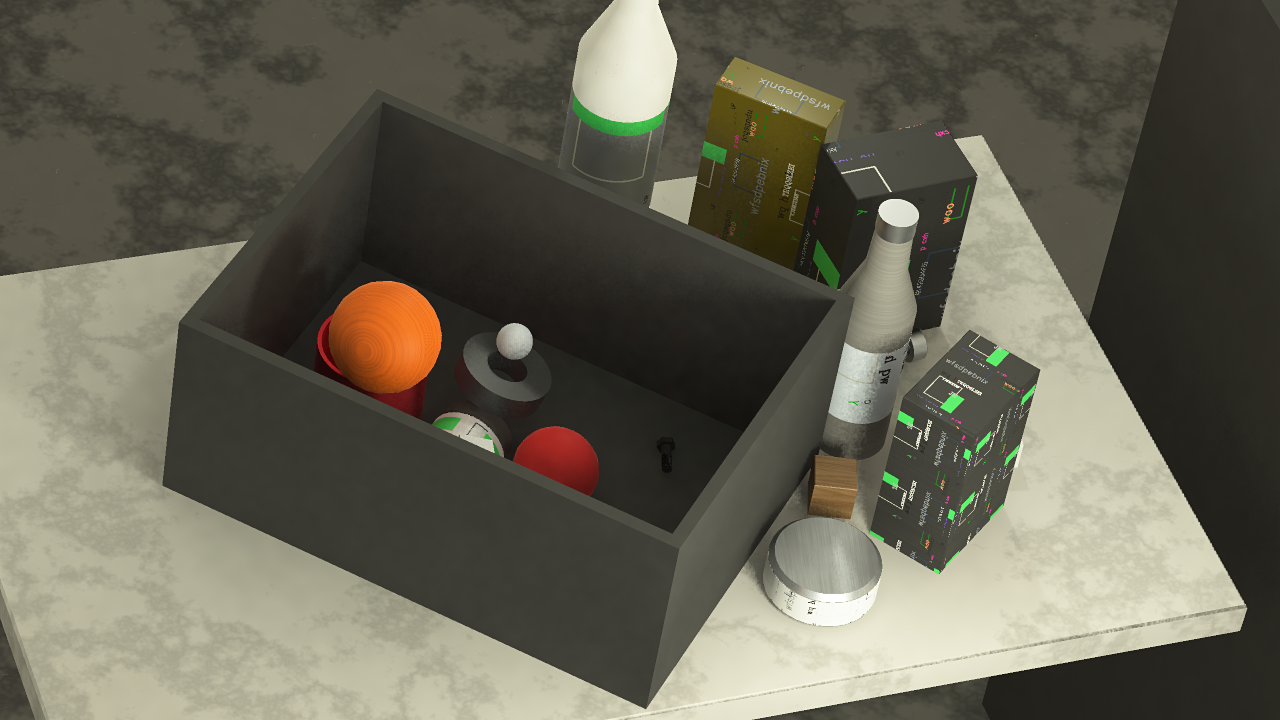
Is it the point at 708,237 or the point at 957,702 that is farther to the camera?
the point at 957,702

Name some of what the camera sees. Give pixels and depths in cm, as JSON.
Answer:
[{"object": "bolt", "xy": [665, 452], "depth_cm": 381.9}]

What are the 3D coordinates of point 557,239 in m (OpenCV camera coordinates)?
(-0.062, -0.091, 3.823)

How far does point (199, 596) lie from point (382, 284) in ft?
0.857

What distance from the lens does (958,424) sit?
3689 millimetres

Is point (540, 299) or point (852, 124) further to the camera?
point (852, 124)

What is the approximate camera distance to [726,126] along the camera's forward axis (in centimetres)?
389.4

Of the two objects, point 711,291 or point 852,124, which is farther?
point 852,124

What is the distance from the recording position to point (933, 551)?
377.4cm

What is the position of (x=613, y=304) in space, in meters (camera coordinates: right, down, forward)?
(-0.020, -0.042, 3.839)

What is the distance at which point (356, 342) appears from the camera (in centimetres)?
366.0

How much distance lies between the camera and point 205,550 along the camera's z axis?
3.702 m

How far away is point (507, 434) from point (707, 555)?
215 mm

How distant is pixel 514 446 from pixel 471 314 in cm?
14.1

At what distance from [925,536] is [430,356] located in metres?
0.399

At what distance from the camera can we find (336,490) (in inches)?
144.00

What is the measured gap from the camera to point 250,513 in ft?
12.191

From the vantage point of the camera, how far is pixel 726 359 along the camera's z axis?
3820 mm
